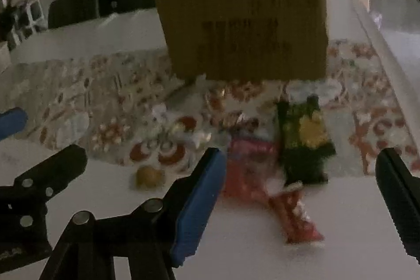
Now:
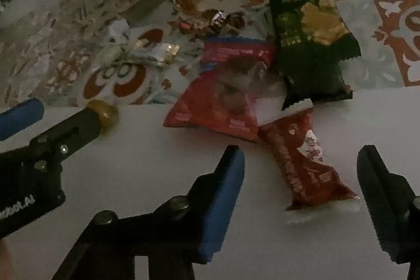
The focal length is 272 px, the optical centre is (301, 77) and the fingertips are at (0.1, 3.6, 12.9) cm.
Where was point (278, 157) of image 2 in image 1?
[280, 215]
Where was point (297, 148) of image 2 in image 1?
[291, 210]
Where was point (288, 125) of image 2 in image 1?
[287, 197]
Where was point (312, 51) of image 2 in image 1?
[304, 152]
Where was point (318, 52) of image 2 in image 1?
[308, 153]
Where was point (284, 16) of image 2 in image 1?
[287, 126]
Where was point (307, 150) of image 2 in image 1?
[297, 212]
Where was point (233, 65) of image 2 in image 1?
[253, 156]
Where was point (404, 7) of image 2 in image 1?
[374, 117]
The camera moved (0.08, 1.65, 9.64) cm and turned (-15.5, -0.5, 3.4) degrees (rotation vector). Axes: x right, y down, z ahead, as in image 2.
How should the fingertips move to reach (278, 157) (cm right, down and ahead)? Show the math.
In image 1: (280, 215)
Lens distortion: too large to triangulate
Depth ~ 12.6 cm
Right of the camera = (x - centre x) * depth / focal length = (278 - 301) * 12.6 / 272 = -1.1 cm
Down from the camera = (y - centre y) * depth / focal length = (157 - 77) * 12.6 / 272 = 3.7 cm
Offset = (right, down, depth) - fingertips = (-1.1, 3.7, 12.6) - (0.1, 3.6, 12.9) = (-1.2, 0.1, -0.3) cm
Would the fingertips close on that exact spot? yes
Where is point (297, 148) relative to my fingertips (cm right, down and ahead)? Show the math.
In image 1: (291, 210)
Lens distortion: too large to triangulate
Depth ~ 12.3 cm
Right of the camera = (x - centre x) * depth / focal length = (297 - 301) * 12.3 / 272 = -0.2 cm
Down from the camera = (y - centre y) * depth / focal length = (148 - 77) * 12.3 / 272 = 3.2 cm
Offset = (right, down, depth) - fingertips = (-0.2, 3.2, 12.3) - (0.1, 3.6, 12.9) = (-0.3, -0.4, -0.6) cm
Would the fingertips close on that exact spot? yes
